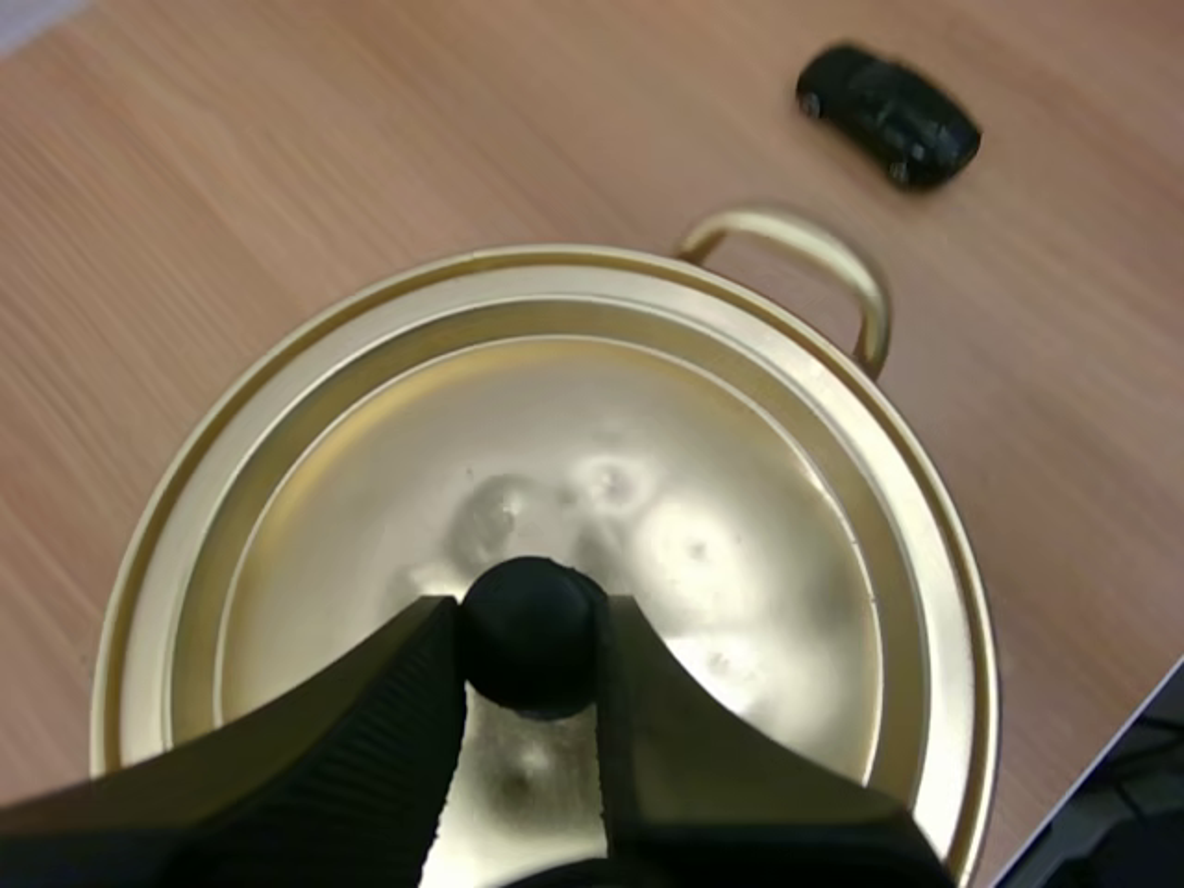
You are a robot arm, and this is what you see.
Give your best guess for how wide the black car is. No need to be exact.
About 3 centimetres
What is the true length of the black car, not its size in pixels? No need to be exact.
About 6 centimetres
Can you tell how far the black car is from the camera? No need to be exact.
About 24 centimetres
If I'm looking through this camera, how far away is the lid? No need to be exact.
About 16 centimetres
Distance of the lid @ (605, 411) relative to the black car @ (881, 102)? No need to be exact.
About 17 centimetres
